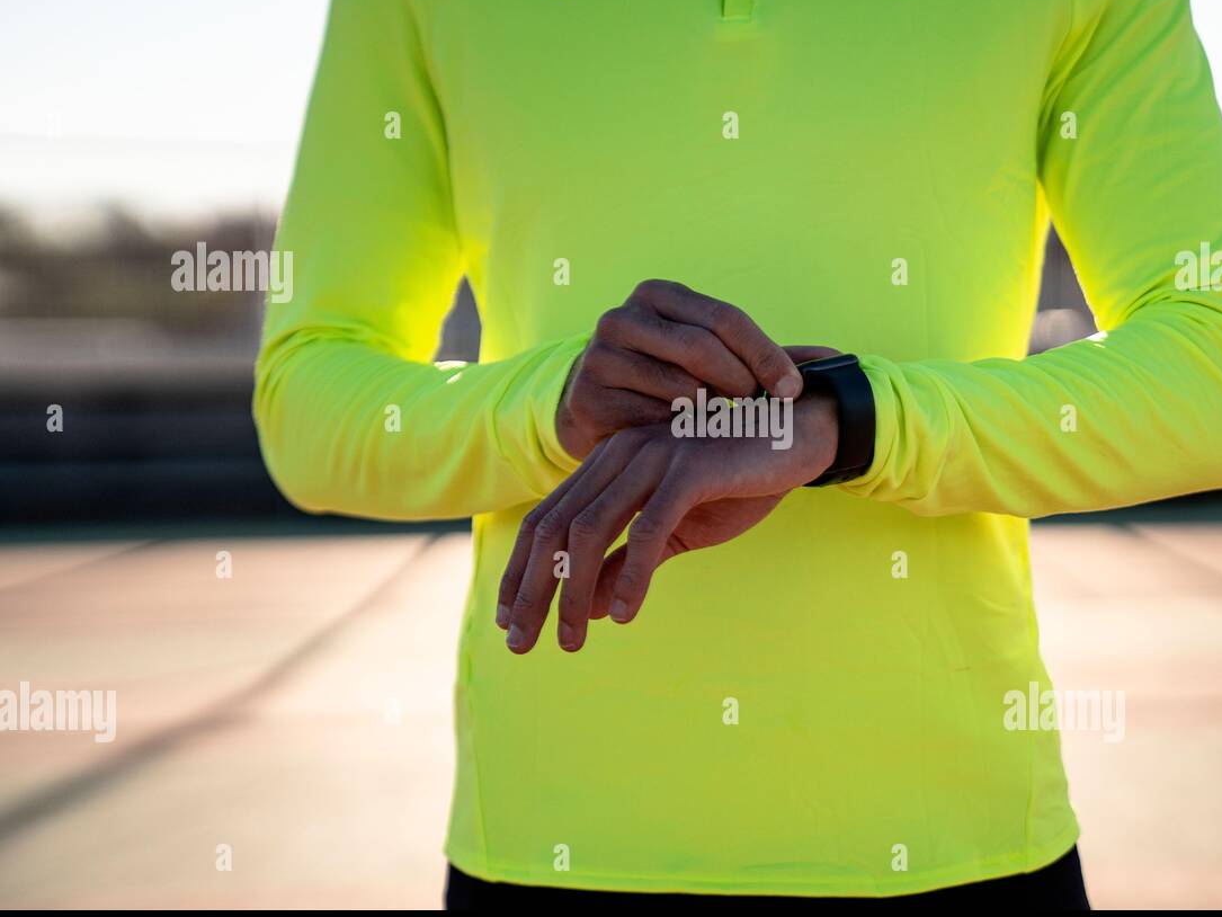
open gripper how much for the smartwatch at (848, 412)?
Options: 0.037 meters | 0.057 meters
0.037 meters
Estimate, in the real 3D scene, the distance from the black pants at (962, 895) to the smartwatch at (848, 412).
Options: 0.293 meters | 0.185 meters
0.293 meters
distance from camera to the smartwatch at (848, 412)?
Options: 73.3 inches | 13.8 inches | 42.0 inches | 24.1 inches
42.0 inches
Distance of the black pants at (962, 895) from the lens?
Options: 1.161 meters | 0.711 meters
1.161 meters
